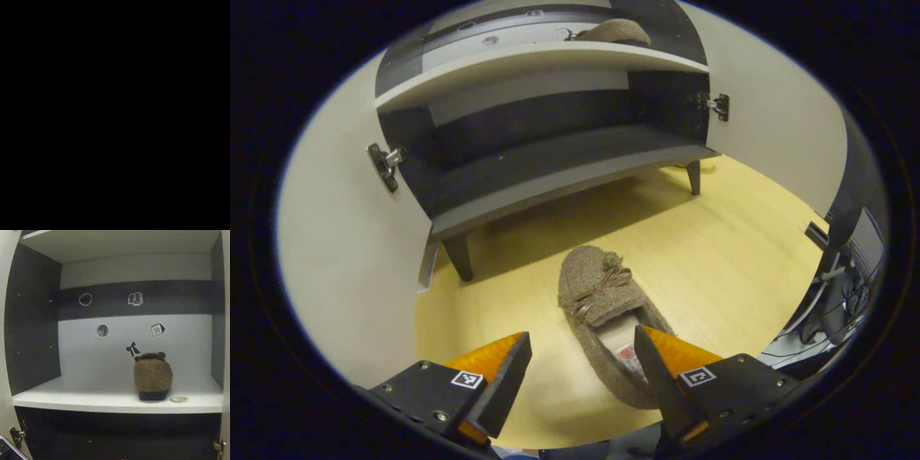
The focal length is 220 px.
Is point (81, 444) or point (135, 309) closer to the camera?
point (81, 444)

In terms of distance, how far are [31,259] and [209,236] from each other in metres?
0.480

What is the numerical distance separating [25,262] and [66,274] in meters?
0.213

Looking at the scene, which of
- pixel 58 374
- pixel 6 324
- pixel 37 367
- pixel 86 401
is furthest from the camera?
pixel 58 374

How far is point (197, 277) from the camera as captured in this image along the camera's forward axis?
0.591m

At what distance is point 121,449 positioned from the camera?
490 millimetres

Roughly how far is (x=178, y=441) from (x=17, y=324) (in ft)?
1.810

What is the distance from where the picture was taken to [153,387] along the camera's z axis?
36.9cm

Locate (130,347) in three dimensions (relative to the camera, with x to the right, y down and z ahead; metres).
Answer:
(0.048, 0.008, 0.652)

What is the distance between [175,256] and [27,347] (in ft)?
1.731

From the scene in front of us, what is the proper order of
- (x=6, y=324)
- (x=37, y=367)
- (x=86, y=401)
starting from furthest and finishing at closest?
(x=37, y=367) → (x=6, y=324) → (x=86, y=401)

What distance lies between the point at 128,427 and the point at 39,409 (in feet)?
0.923

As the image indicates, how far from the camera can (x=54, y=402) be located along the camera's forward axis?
1.295ft

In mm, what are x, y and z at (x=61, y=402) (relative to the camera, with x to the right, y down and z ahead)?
(-110, 120, 393)

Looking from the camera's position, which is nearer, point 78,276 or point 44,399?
point 44,399

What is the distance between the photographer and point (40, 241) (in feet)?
1.590

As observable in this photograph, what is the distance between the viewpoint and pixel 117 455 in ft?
1.510

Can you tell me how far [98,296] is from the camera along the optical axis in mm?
678

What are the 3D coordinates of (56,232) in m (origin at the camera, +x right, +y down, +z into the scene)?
(-0.171, -0.316, 0.451)

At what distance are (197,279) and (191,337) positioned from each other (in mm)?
209

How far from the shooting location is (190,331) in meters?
0.602

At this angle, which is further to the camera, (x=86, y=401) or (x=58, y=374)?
(x=58, y=374)

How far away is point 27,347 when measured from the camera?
1.788 feet
